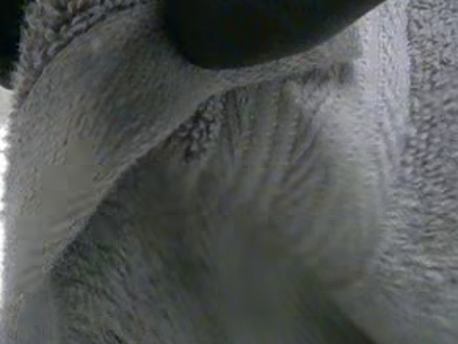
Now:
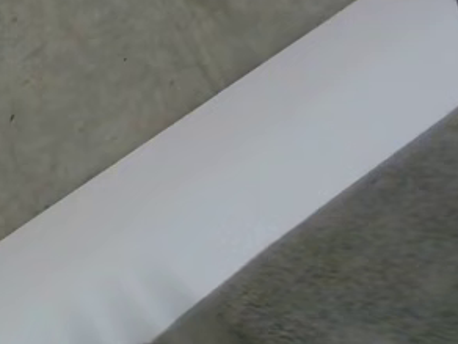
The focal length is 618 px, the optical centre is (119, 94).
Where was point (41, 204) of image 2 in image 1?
out of view
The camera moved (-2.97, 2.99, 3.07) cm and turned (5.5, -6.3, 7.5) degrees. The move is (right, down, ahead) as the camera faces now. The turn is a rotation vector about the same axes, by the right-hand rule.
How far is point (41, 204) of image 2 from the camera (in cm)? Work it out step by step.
Match in image 1: out of view, so can't triangulate
Depth ≈ 63.4 cm
